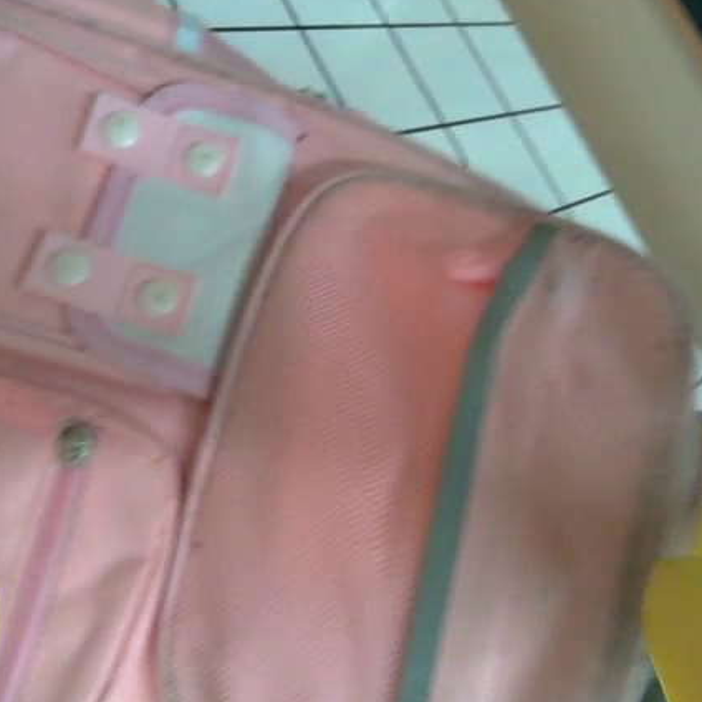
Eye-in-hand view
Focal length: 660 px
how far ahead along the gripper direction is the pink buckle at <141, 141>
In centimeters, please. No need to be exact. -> 20 centimeters
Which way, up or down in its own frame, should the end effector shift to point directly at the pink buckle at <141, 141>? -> up
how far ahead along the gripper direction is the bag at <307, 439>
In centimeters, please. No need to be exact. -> 12 centimeters
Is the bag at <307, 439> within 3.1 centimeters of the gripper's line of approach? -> no
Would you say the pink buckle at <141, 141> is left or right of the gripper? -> left
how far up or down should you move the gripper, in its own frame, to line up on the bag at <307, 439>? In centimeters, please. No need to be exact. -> down 5 centimeters
